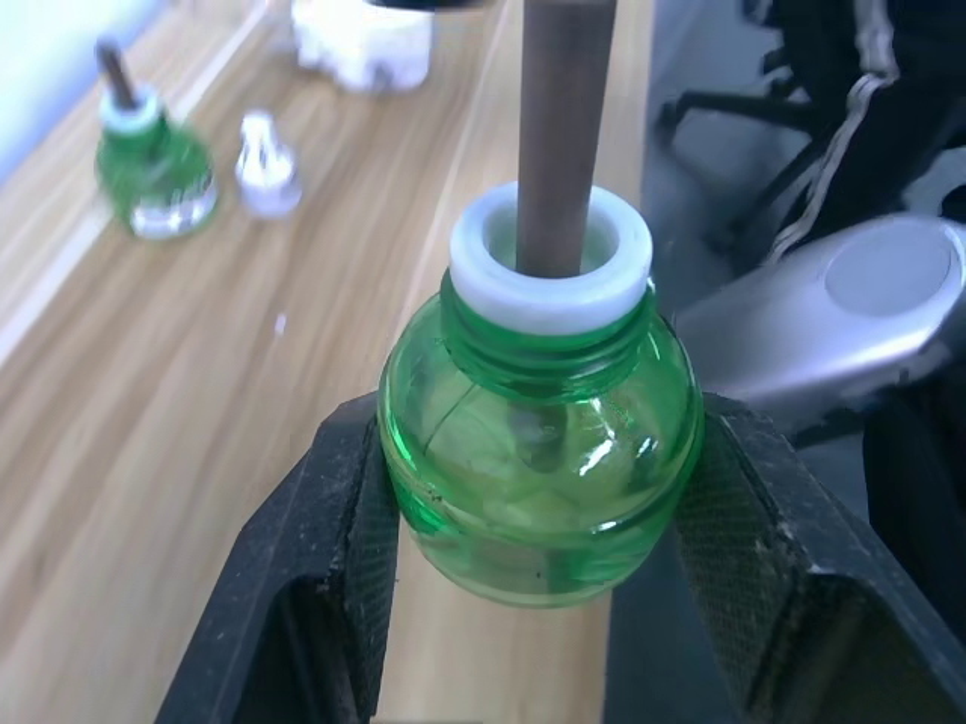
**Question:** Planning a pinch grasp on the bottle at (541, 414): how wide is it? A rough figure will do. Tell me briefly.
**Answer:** Somewhere near 4 cm.

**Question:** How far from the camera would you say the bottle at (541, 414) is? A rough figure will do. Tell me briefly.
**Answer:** Looks like 7 cm.

